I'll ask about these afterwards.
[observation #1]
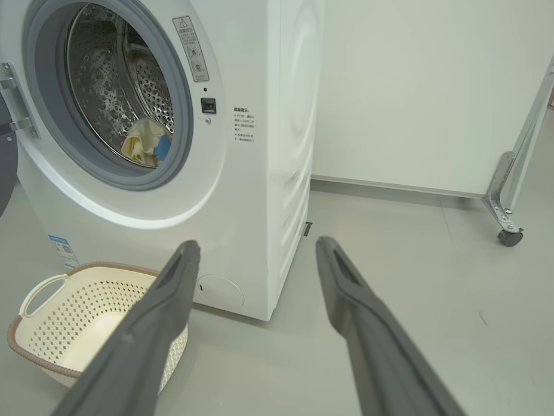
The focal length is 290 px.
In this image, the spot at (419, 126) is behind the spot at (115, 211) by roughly 0.38 meters.
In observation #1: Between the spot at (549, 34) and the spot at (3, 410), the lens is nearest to the spot at (3, 410).
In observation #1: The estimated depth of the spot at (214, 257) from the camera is 0.57 meters.
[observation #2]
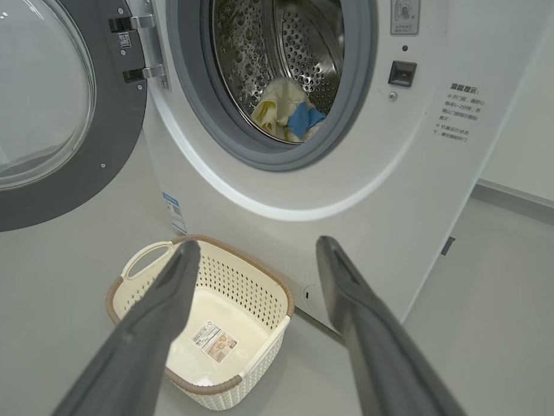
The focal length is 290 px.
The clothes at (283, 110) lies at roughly 0.57 meters from the camera.
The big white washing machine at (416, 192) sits 0.32 meters from the camera.
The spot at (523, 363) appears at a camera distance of 0.55 meters.
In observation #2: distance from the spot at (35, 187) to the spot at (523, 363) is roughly 0.89 meters
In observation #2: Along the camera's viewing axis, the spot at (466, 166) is 0.28 meters out.
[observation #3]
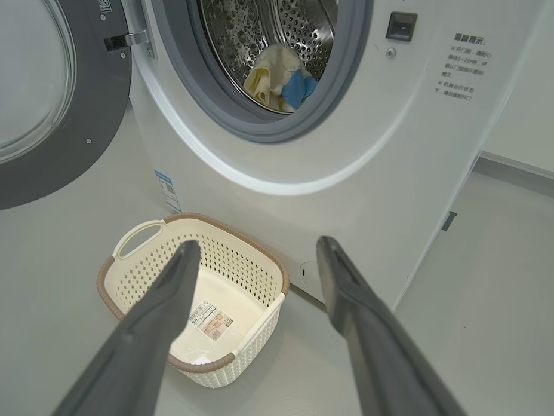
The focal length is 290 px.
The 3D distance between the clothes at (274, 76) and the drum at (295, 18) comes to 0.16 meters.
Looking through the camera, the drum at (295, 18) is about 0.59 meters away.
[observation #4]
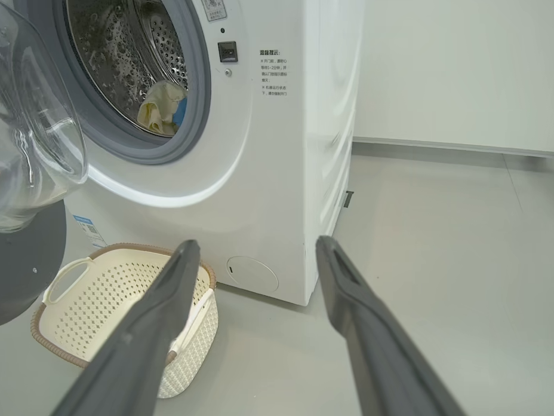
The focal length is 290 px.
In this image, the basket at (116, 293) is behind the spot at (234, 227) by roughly 0.12 meters.
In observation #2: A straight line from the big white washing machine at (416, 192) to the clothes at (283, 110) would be 0.33 meters long.
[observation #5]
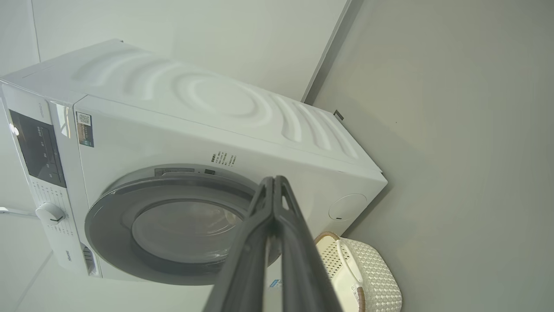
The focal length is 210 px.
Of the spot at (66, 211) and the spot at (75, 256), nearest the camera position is the spot at (66, 211).
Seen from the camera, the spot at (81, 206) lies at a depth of 0.37 meters.
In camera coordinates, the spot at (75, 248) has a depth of 0.42 meters.
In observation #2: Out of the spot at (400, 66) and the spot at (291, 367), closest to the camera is the spot at (400, 66).
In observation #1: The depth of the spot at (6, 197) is 0.53 meters.
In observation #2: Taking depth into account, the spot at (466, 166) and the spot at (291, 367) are 0.43 meters apart.
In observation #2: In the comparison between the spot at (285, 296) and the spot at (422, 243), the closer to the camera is the spot at (422, 243).
